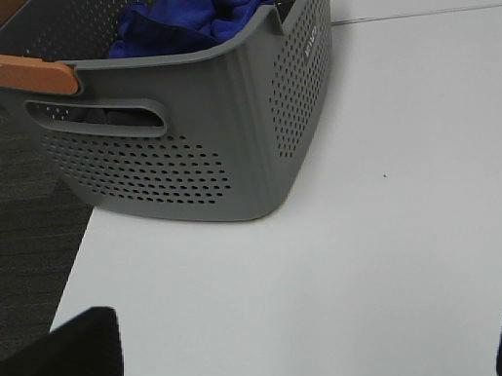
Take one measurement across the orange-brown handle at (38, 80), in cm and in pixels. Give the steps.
Real size ≈ 2.6 cm
Opposite edges: (37, 93), (41, 59)
Size in pixels = √((41 − 37)² + (93 − 59)²) = 34 px
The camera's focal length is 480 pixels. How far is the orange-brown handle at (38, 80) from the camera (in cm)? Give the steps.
Depth = focal length × real size ÷ size in pixels = 480 × 2.6 ÷ 34 = 36.7 cm
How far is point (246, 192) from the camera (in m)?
0.43
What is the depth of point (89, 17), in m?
0.55
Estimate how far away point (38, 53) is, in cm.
49.1
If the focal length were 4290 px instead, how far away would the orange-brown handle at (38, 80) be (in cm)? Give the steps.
Depth = focal length × real size ÷ size in pixels = 4290 × 2.6 ÷ 34 = 328.1 cm
